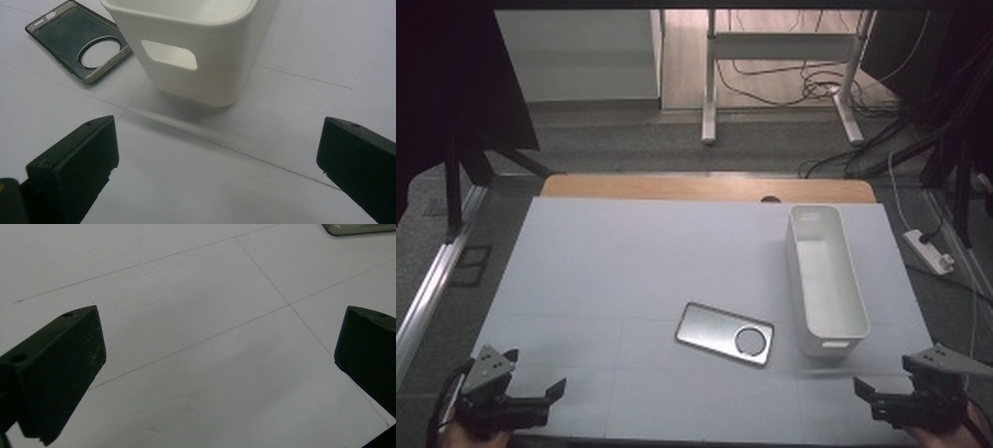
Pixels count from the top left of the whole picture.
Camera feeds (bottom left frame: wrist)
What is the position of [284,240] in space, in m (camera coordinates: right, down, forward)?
(0.088, -0.096, 0.229)

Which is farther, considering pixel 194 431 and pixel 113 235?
pixel 113 235

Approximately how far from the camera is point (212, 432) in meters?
0.139

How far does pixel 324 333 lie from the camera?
0.588 ft

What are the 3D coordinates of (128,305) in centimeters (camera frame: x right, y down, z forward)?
(-5.4, -2.4, 18.2)

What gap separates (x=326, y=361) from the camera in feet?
0.550

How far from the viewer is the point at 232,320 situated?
0.594 feet

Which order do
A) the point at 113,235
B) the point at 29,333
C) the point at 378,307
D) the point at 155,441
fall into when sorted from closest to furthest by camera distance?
the point at 155,441
the point at 29,333
the point at 378,307
the point at 113,235

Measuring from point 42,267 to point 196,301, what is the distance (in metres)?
0.131

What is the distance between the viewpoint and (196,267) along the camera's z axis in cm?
20.6

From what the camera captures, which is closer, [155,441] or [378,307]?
[155,441]

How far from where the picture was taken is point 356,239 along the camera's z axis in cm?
23.6

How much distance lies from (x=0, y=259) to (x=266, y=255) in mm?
231

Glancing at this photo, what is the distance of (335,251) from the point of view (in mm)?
225

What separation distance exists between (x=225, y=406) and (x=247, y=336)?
2.21 inches

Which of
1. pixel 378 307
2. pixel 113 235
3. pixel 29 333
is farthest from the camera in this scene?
pixel 113 235

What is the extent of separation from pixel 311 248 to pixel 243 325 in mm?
121

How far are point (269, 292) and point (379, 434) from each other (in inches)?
4.91

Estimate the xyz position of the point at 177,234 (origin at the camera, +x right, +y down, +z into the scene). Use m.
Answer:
(-0.020, -0.100, 0.227)

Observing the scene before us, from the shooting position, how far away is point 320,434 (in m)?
0.142

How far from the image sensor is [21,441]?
131 mm

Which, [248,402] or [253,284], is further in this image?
[253,284]

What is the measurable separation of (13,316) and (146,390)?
11.3 centimetres
